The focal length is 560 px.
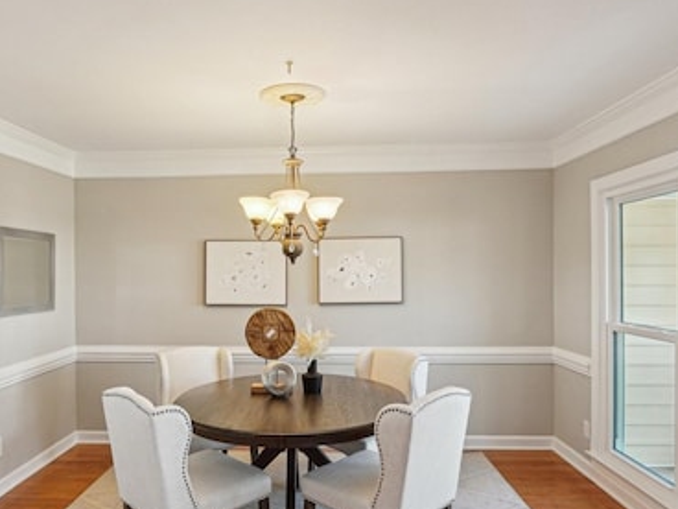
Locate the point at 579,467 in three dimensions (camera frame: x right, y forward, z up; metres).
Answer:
(1.71, 4.14, -1.53)

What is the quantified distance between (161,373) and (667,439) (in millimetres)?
3016

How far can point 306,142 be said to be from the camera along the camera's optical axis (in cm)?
434

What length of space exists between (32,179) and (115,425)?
91.5 inches

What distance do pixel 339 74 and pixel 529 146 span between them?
2.31 m

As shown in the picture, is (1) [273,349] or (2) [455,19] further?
(1) [273,349]

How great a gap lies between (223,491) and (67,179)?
3.09m

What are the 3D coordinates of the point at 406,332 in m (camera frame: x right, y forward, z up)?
(0.53, 4.59, -0.64)

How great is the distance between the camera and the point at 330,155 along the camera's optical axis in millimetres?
4567

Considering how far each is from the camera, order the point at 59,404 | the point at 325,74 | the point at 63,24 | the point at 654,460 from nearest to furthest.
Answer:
the point at 63,24 < the point at 325,74 < the point at 654,460 < the point at 59,404

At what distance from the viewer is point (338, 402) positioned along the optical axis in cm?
301

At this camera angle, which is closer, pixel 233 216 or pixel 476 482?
pixel 476 482

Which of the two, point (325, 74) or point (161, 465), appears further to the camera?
point (325, 74)

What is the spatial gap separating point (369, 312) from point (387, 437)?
2.29 meters

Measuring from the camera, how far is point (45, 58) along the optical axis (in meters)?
2.47

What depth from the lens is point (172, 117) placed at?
3510mm

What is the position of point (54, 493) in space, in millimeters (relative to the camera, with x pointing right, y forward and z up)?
(-1875, 3497, -1570)

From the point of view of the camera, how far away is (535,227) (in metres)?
4.64

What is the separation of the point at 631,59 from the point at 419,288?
2.29 metres

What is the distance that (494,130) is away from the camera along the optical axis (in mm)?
4111

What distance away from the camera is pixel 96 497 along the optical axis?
11.3ft

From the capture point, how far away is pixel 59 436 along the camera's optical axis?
166 inches

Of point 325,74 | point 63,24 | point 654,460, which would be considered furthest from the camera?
point 654,460
